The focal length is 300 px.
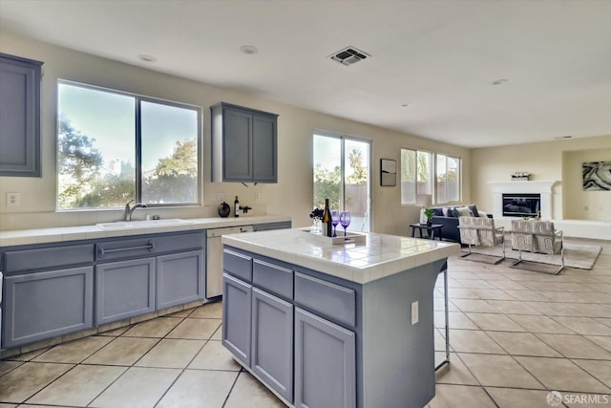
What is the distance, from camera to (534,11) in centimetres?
230

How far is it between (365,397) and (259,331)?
789 millimetres

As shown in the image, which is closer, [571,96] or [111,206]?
[111,206]

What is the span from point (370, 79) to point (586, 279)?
411 cm

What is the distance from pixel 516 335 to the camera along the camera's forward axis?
8.47ft

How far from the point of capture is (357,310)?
1.31 m

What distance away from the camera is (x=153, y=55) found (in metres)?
2.99

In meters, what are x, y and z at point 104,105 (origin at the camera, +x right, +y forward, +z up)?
(-2.09, 3.11, 1.02)

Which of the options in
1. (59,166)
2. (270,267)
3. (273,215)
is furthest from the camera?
(273,215)

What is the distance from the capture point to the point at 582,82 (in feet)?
12.4

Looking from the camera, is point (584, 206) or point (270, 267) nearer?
point (270, 267)

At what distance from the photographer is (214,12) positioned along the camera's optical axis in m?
2.30

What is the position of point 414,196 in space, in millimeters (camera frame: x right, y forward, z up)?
(2735, 7469, 191)

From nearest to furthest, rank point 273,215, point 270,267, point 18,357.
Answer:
1. point 270,267
2. point 18,357
3. point 273,215

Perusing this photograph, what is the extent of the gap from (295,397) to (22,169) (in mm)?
2684

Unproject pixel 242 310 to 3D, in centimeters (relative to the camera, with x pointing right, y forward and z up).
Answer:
(-42, 201, -71)

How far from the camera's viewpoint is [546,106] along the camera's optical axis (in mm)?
4852

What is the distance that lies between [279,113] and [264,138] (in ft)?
2.59

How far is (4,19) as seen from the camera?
7.76 feet

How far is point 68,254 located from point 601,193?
11.2 m

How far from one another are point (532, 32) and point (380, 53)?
128cm

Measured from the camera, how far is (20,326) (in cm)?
221

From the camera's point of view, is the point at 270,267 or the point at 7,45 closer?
the point at 270,267
